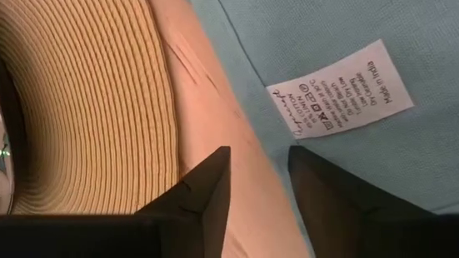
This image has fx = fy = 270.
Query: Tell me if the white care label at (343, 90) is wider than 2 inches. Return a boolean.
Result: false
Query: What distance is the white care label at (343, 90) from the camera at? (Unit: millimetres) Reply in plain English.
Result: From the viewpoint of this photo, the white care label at (343, 90) is 89 millimetres away.
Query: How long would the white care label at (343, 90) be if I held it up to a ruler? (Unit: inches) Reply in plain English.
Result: A ruler laid along the white care label at (343, 90) would read about 1.5 inches.
